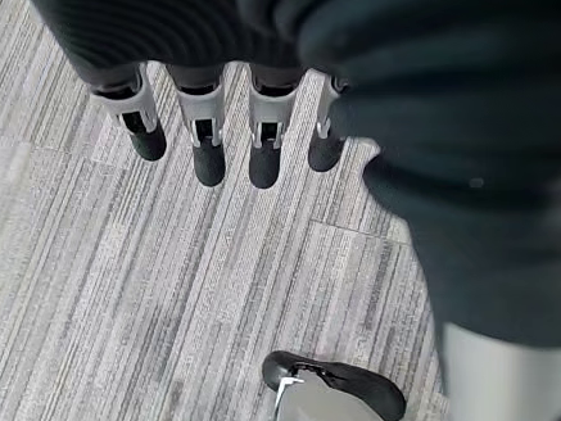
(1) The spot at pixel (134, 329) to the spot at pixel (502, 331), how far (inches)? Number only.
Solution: 22.3
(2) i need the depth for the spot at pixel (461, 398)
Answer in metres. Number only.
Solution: 0.090
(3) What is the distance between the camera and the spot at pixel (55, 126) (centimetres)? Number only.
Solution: 63.5
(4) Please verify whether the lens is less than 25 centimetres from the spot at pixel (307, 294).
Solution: no
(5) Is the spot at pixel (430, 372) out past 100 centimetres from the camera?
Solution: no
